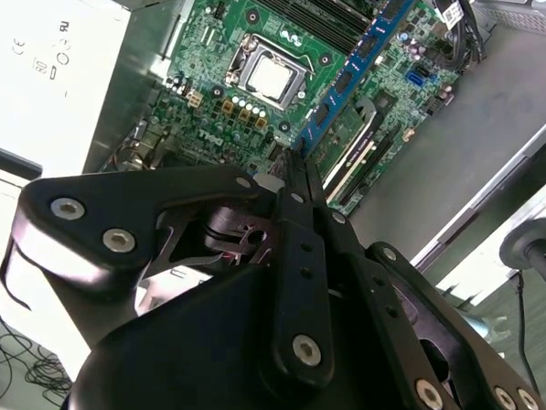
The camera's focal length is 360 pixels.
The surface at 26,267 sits 0.071 metres from the camera.
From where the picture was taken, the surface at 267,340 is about 0.066 metres away.
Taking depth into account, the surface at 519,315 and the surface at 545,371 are 2.303 metres apart.
